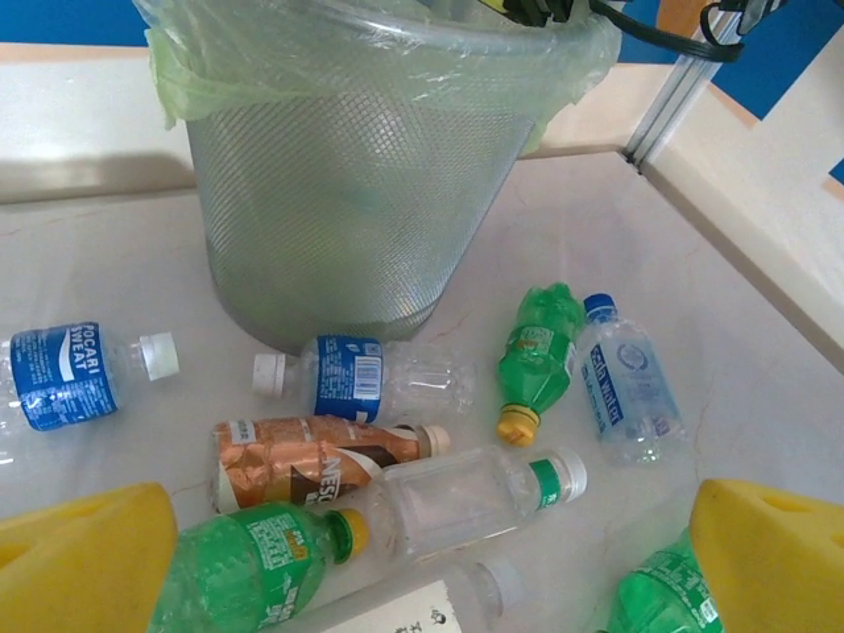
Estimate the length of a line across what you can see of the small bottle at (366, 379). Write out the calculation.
Real size ≈ 16.0 cm
Edge pixels: (253, 369), (474, 390)
Size in the image = √((474 - 253)² + (390 - 369)²) = 222 px
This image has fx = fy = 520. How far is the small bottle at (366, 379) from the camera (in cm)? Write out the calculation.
Depth = focal length · real size / size in the image = 520 · 16.0 / 222 = 37.5 cm
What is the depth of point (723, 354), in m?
0.567
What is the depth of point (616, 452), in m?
0.438
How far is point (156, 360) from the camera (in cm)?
34.9
